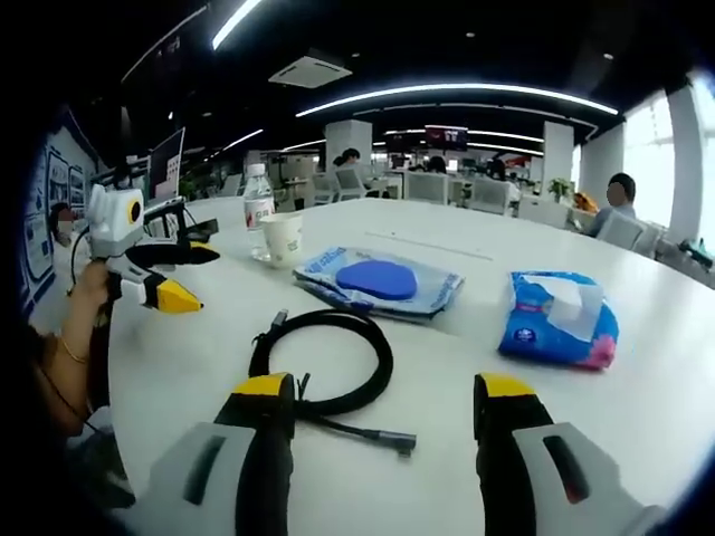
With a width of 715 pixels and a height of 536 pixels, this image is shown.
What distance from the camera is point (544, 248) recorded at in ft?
1.655

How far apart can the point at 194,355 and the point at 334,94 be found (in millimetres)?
5324

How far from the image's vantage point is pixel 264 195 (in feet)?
1.233

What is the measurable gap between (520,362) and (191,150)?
21.988 ft

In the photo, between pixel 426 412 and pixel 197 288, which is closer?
pixel 426 412

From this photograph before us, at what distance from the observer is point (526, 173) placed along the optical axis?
453.9 centimetres

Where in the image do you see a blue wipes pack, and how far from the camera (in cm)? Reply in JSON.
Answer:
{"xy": [558, 318], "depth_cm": 16.4}

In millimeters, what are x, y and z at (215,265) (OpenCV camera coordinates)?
(-324, -15, 394)

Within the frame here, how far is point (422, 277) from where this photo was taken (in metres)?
0.307

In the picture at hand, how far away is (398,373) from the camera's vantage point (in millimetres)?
183

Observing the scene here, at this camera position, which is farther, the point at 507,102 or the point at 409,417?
the point at 507,102

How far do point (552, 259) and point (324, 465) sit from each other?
22.01 inches

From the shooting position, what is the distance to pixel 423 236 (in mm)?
555

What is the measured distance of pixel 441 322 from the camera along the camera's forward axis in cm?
24.8

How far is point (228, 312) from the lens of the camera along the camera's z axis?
25.4 cm

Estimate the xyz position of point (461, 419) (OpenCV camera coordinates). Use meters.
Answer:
(0.060, 0.104, 0.138)

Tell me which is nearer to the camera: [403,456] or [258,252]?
[403,456]

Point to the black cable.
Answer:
(325,369)

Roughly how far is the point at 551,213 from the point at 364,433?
3.346m
